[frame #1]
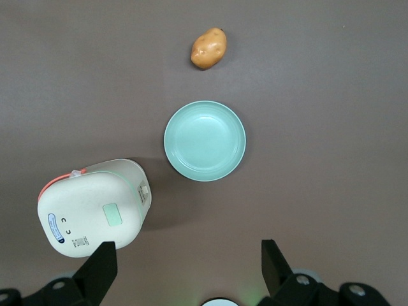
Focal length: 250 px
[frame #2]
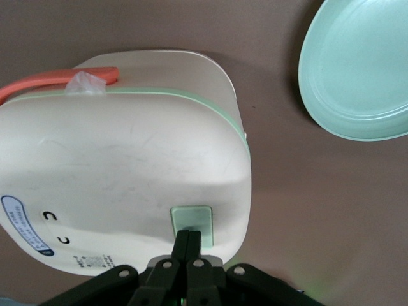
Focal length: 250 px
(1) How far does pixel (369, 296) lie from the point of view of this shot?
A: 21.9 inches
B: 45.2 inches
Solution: A
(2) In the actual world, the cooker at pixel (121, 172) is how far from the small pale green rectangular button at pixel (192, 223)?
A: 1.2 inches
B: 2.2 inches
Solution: B
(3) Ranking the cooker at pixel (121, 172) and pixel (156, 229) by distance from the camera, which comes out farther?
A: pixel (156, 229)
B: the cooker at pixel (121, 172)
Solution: A
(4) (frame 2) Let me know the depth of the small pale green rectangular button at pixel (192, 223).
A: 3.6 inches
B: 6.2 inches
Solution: B
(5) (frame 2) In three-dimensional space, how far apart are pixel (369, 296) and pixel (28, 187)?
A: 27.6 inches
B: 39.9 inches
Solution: A
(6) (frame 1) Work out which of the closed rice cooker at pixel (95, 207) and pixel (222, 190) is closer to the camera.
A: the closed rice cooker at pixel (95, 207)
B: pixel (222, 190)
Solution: A
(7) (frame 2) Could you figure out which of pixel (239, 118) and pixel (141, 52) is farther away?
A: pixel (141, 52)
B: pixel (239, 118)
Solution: A
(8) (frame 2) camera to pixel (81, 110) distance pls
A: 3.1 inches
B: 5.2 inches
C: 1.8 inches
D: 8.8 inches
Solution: B
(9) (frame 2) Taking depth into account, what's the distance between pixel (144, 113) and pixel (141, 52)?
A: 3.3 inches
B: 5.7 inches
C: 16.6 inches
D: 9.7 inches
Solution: B
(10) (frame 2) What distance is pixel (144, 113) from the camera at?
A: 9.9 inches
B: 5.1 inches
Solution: B
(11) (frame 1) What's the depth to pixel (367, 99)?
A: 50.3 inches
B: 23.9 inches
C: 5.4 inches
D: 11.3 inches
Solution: B
